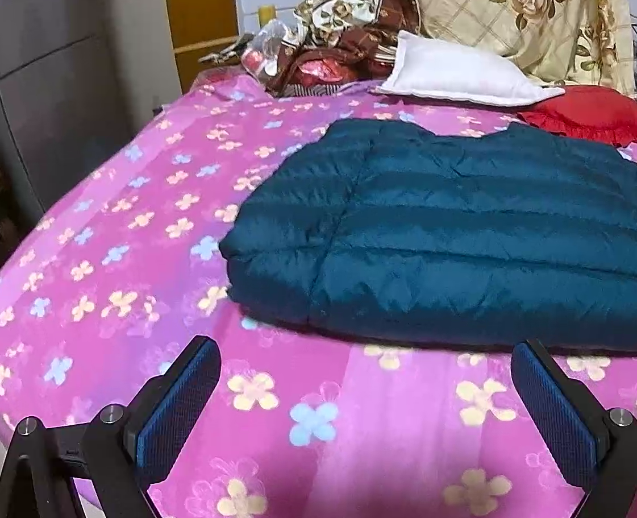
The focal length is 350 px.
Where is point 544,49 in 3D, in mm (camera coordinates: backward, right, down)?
(-803, 703, -681)

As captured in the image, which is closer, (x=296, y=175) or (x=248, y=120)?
(x=296, y=175)

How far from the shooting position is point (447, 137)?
0.391 m

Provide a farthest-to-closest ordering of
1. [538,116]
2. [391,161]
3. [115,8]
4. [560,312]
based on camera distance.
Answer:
[115,8]
[538,116]
[391,161]
[560,312]

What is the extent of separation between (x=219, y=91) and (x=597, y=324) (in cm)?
100.4

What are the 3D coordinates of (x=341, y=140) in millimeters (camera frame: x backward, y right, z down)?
(-408, 26, -144)

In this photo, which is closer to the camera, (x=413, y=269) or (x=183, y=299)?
(x=413, y=269)

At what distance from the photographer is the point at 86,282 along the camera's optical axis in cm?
39.2

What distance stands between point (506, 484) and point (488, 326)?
12.0 cm

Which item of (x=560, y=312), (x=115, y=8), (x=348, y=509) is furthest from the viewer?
(x=115, y=8)

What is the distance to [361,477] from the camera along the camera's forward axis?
0.205 meters

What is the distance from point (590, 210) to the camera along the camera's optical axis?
24.4cm

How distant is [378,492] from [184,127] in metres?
0.763

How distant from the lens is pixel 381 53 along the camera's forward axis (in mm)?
878

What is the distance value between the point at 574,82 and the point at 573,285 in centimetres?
96.2

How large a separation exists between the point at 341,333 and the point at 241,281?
0.096 m

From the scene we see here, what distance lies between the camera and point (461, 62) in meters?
0.711

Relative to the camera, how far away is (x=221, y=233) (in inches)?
16.85

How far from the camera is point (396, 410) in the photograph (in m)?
0.239

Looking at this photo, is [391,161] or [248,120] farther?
[248,120]

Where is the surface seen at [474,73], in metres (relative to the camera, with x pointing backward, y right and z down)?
(-0.679, 0.355, -0.437)

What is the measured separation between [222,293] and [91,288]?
0.197 meters

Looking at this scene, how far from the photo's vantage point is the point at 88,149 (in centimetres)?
119.0
